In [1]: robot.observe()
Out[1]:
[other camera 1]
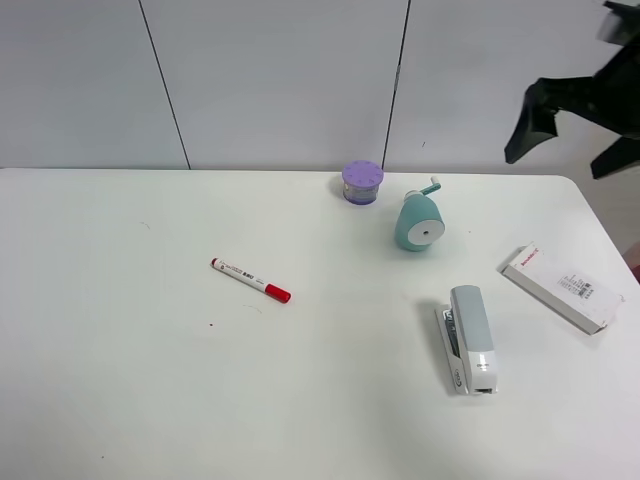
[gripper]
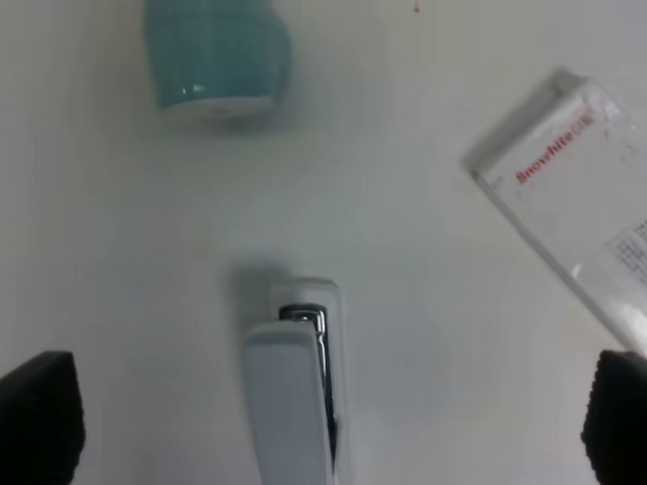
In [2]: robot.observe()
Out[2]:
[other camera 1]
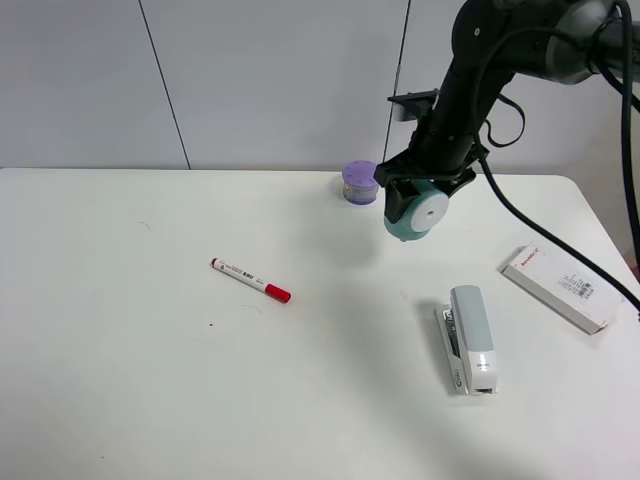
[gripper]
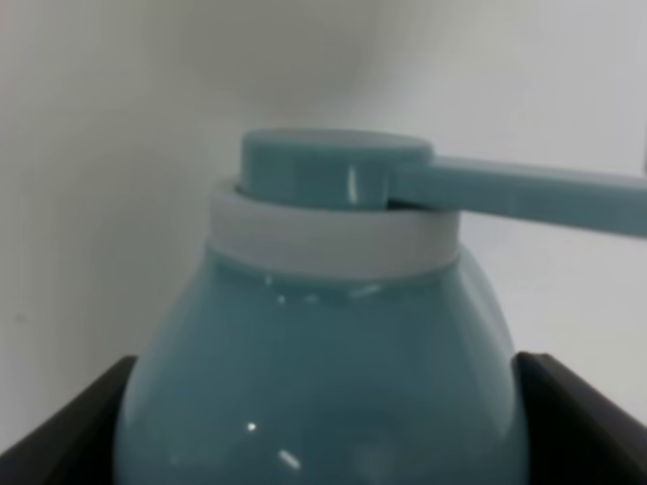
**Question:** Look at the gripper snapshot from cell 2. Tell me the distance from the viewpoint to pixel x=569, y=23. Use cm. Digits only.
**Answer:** 22

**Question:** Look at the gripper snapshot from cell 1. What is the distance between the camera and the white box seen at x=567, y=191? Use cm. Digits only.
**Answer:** 32

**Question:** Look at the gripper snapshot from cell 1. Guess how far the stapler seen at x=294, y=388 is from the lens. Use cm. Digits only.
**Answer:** 31

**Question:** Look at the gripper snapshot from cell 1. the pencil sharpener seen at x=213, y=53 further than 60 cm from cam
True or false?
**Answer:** false

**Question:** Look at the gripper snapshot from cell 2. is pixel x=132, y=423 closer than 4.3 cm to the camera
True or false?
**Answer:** false

